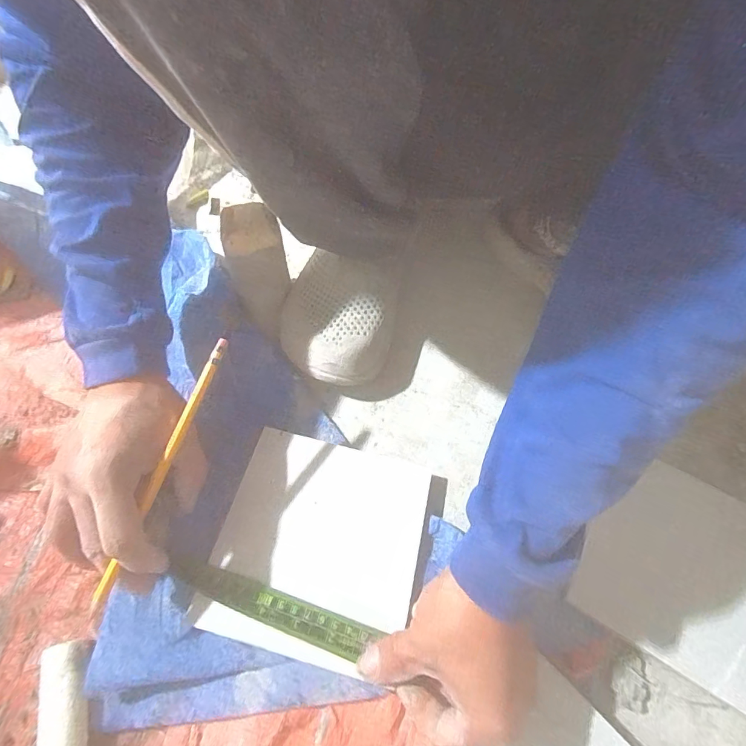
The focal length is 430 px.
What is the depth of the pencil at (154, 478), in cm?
28.5
